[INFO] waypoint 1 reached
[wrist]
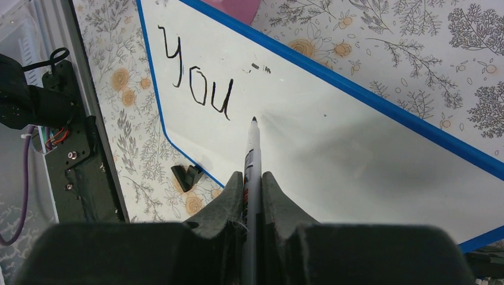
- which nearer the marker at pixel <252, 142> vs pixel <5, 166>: The marker at pixel <252, 142>.
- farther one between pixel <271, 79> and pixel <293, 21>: Pixel <293, 21>.
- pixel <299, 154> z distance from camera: 201 millimeters.
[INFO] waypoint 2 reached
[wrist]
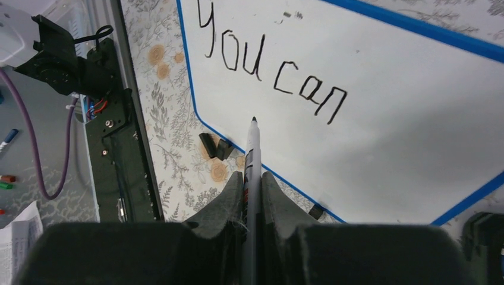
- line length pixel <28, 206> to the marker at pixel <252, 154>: 636 millimeters.
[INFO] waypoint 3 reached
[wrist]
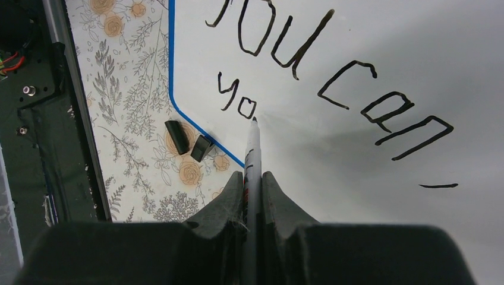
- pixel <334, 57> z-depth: 139 millimeters.
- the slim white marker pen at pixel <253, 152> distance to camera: 155 millimeters.
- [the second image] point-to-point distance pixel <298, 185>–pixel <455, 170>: 159 millimeters.
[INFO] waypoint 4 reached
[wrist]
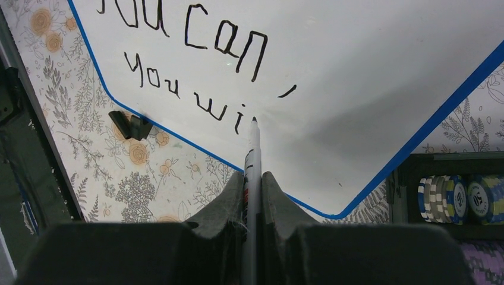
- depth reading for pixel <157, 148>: 324 millimeters.
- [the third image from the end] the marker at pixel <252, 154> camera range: 155 millimeters.
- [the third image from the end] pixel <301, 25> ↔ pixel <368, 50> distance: 51 millimeters.
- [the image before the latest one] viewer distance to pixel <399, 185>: 162 millimeters.
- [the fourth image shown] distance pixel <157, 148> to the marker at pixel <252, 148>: 206 millimeters.
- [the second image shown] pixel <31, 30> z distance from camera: 347 millimeters.
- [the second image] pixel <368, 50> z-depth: 165 millimeters.
